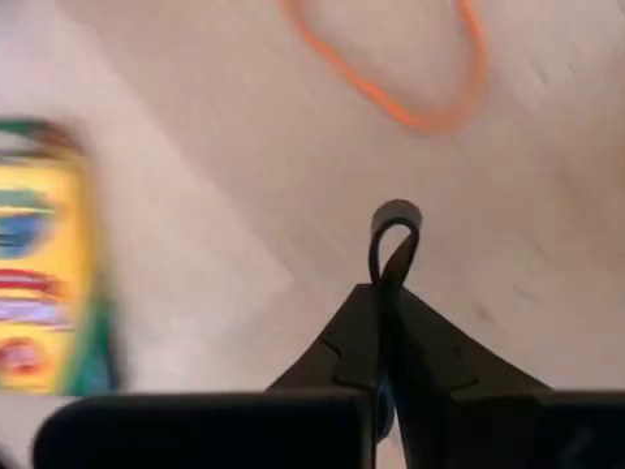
distance from camera to the spot at pixel 129,321, in m? Leave out the unit.
Answer: 0.178
Determine whether the spot at pixel 591,102 or the spot at pixel 413,422 is closer to the camera.
Answer: spot at pixel 413,422
What's the straight distance from the spot at pixel 530,136 over to the spot at pixel 51,399, in m? Leave out the unit.
Answer: 0.226
What's the depth to the spot at pixel 51,399, in m? Leave out the unit.
Answer: 0.201
